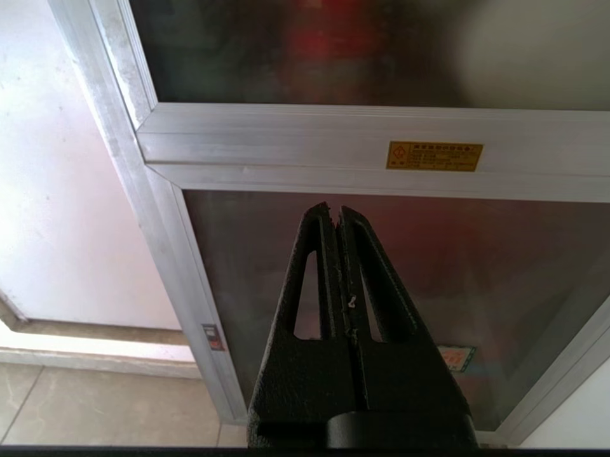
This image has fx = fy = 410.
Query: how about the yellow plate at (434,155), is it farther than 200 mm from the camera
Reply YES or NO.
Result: YES
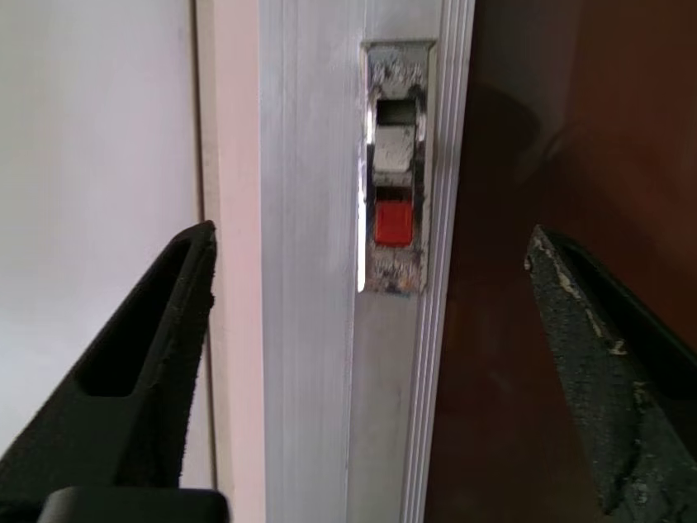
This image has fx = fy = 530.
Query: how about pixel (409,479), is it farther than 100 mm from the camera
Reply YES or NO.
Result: YES
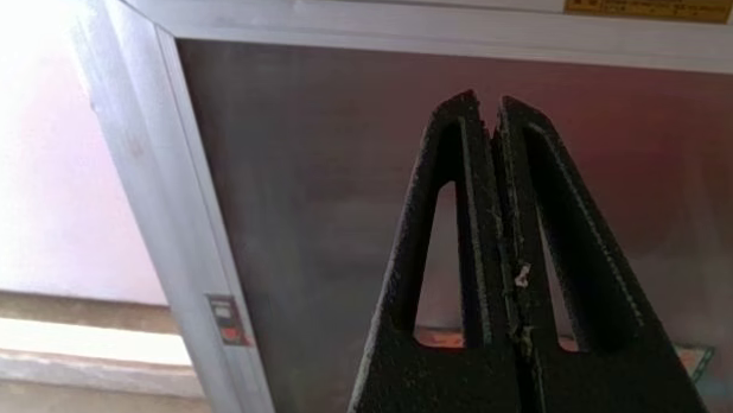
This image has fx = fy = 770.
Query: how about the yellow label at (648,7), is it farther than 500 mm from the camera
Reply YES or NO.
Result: NO
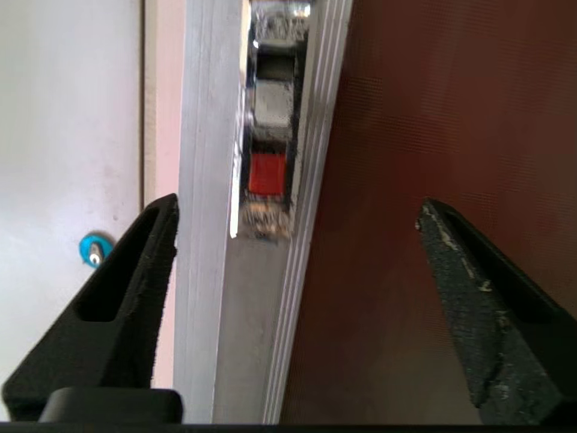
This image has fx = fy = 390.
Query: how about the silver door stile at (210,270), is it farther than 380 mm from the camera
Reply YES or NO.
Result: NO
